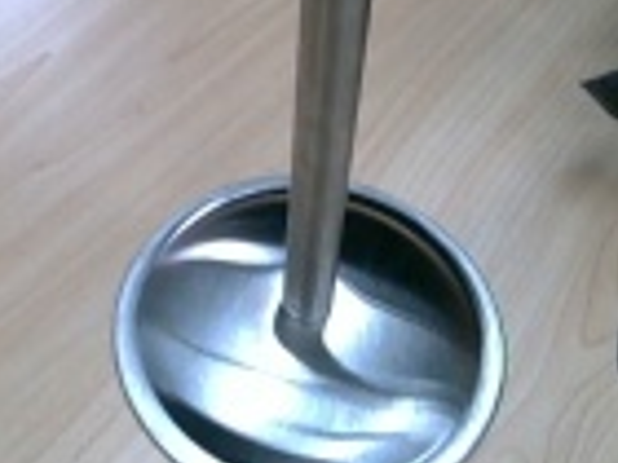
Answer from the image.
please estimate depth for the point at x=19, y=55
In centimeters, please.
Looks like 46.8 centimeters.
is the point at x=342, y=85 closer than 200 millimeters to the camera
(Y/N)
N
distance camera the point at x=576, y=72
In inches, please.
I'd estimate 18.9 inches.
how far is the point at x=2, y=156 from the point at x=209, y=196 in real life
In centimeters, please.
10.1 centimeters or so.
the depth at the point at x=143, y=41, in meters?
Roughly 0.479 meters.
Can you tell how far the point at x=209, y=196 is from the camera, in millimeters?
I'd say 421 millimeters.
